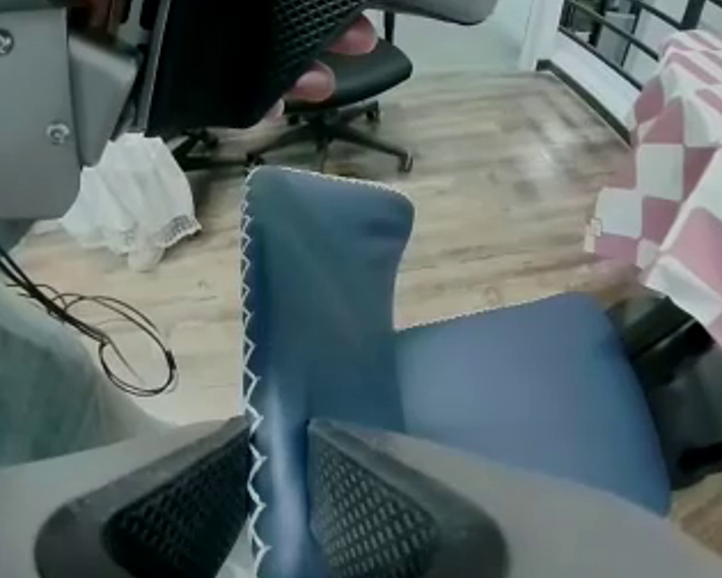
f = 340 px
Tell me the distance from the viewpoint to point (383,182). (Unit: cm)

129.4

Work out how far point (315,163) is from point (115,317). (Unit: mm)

967

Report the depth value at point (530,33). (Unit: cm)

155.8

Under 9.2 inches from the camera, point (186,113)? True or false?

true

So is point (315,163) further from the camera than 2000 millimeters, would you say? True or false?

false

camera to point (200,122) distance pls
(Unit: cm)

11.2

